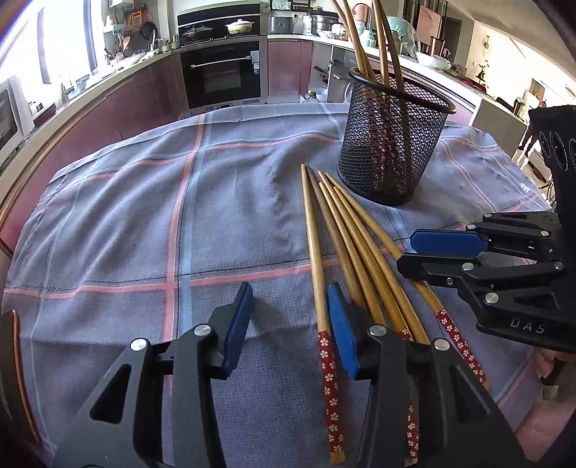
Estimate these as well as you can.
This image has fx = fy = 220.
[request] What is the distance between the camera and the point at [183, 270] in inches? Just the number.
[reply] 5.1
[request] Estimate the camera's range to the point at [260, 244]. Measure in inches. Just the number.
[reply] 5.8
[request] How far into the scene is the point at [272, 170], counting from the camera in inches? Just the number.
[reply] 7.5
